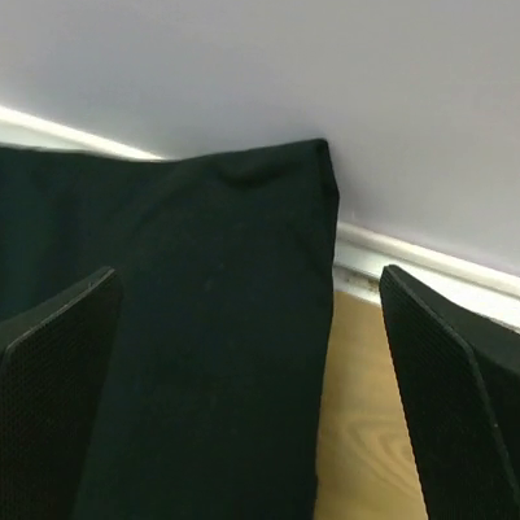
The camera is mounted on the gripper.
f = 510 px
How much space is there between your fingertips and the t-shirt seen at (200, 235)? [centimeters]
about 13.2 centimeters
